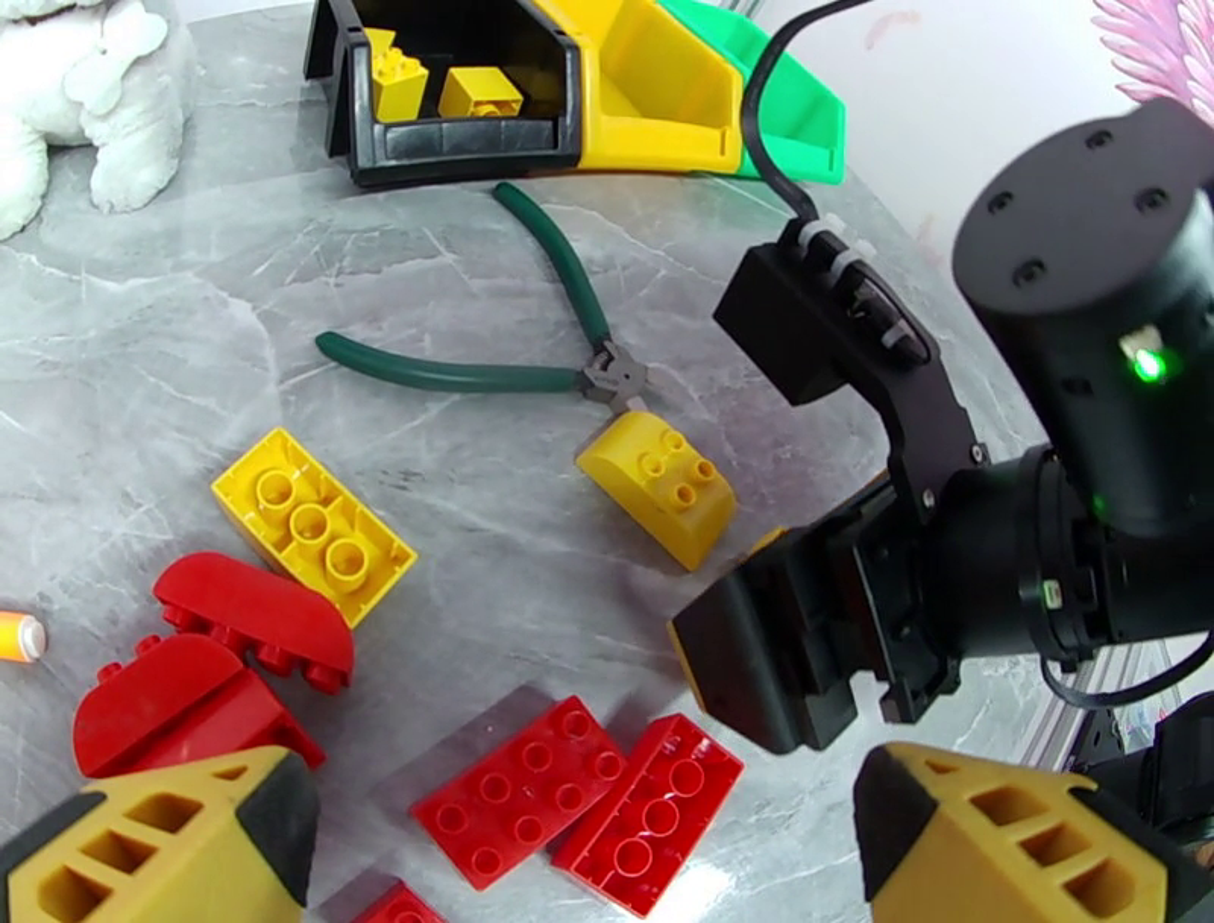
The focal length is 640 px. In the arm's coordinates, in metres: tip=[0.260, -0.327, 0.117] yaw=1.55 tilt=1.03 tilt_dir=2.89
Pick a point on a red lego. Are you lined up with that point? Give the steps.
Red lego: pixel (540, 781)
Spot straight below the gripper: (483, 791)
Error right in the image ≈ 0.018 m
Error up in the image ≈ 0.004 m
Image right, in the arm's axes = (cos(yaw), sin(yaw)) = (cos(1.55), sin(1.55)) = (0.021, 1.000)
Image up, in the arm's axes = (-sin(yaw), cos(yaw)) = (-1.000, 0.021)
Move = error right × image right + error up × image up = 0.018 × (0.021, 1.000) + 0.004 × (-1.000, 0.021) = (-0.004, 0.018) m
New position = tip + move = (0.260, -0.327) + (-0.004, 0.018) = (0.256, -0.309) m
Length of the move = √((-0.004)² + 0.018²) = 0.018 m
Lined up (within 0.02 m)? 0.018 < 0.02, so yes
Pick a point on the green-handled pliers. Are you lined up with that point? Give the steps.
Green-handled pliers: pixel (613, 380)
Spot straight below the gripper: (483, 791)
Error right in the image ≈ 0.047 m
Error up in the image ≈ 0.162 m
Image right, in the arm's axes = (cos(yaw), sin(yaw)) = (cos(1.55), sin(1.55)) = (0.021, 1.000)
Image up, in the arm's axes = (-sin(yaw), cos(yaw)) = (-1.000, 0.021)
Move = error right × image right + error up × image up = 0.047 × (0.021, 1.000) + 0.162 × (-1.000, 0.021) = (-0.161, 0.050) m
New position = tip + move = (0.260, -0.327) + (-0.161, 0.050) = (0.099, -0.277) m
Length of the move = √((-0.161)² + 0.050²) = 0.169 m
Lined up (within 0.02 m)? 0.169 ≥ 0.02, so no
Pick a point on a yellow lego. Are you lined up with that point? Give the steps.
Yellow lego: pixel (305, 524)
Spot straight below the gripper: (483, 791)
Error right in the image ≈ -0.062 m
Error up in the image ≈ 0.076 m
Image right, in the arm's axes = (cos(yaw), sin(yaw)) = (cos(1.55), sin(1.55)) = (0.021, 1.000)
Image up, in the arm's axes = (-sin(yaw), cos(yaw)) = (-1.000, 0.021)
Move = error right × image right + error up × image up = -0.062 × (0.021, 1.000) + 0.076 × (-1.000, 0.021) = (-0.077, -0.060) m
New position = tip + move = (0.260, -0.327) + (-0.077, -0.060) = (0.183, -0.387) m
Length of the move = √((-0.077)² + (-0.060)²) = 0.098 m
Lined up (within 0.02 m)? 0.098 ≥ 0.02, so no
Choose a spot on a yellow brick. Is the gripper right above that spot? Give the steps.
Yellow brick: pixel (474, 91)
Spot straight below the gripper: (483, 791)
Error right in the image ≈ -0.042 m
Error up in the image ≈ 0.321 m
Image right, in the arm's axes = (cos(yaw), sin(yaw)) = (cos(1.55), sin(1.55)) = (0.021, 1.000)
Image up, in the arm's axes = (-sin(yaw), cos(yaw)) = (-1.000, 0.021)
Move = error right × image right + error up × image up = -0.042 × (0.021, 1.000) + 0.321 × (-1.000, 0.021) = (-0.322, -0.035) m
New position = tip + move = (0.260, -0.327) + (-0.322, -0.035) = (-0.062, -0.362) m
Length of the move = √((-0.322)² + (-0.035)²) = 0.324 m
Lined up (within 0.02 m)? 0.324 ≥ 0.02, so no
